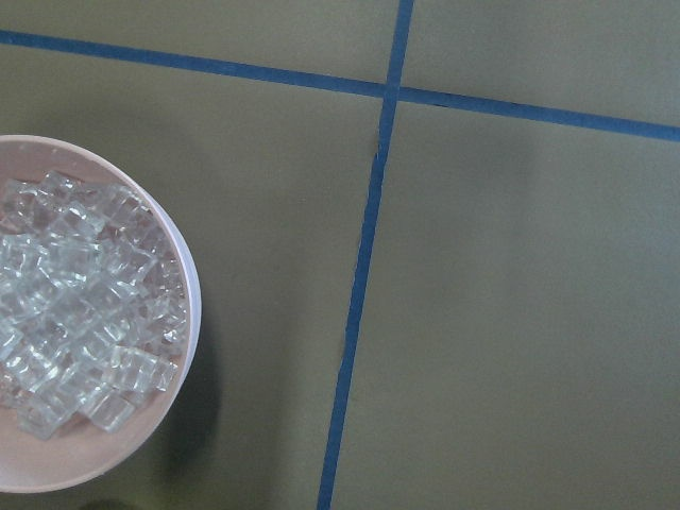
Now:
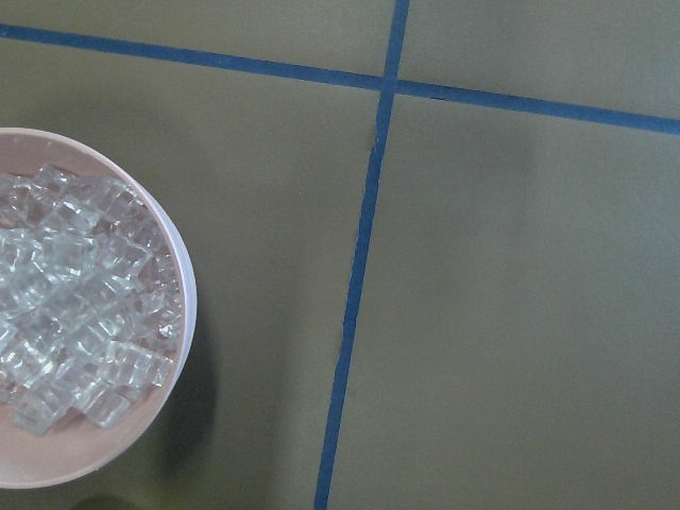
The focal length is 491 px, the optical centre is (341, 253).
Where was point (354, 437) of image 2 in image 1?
[356, 441]
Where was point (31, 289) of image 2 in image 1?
[37, 294]
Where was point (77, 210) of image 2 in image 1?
[82, 216]
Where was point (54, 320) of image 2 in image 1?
[60, 325]
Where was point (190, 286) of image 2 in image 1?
[195, 291]
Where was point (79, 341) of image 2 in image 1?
[84, 346]
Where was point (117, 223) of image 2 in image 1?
[122, 229]
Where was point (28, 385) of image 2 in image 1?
[33, 389]
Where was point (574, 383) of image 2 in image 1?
[575, 388]
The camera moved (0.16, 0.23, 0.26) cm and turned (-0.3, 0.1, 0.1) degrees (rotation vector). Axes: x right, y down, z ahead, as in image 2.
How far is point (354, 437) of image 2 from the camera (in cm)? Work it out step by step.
Match in image 1: (356, 441)
Lens distortion: small
Without the rotation = (356, 441) rotated by (0.3, -0.1, -0.1) degrees = (355, 438)
Shift in x = 355 - 354 = 1 px, too small to triangulate
Estimated depth ≈ 36.1 cm
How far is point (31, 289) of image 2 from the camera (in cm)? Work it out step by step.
Match in image 1: (37, 294)
Lens distortion: small
Without the rotation = (37, 294) rotated by (0.3, -0.1, -0.1) degrees = (36, 292)
Shift in x = 36 - 31 = 5 px, too small to triangulate
Estimated depth ≈ 30.5 cm
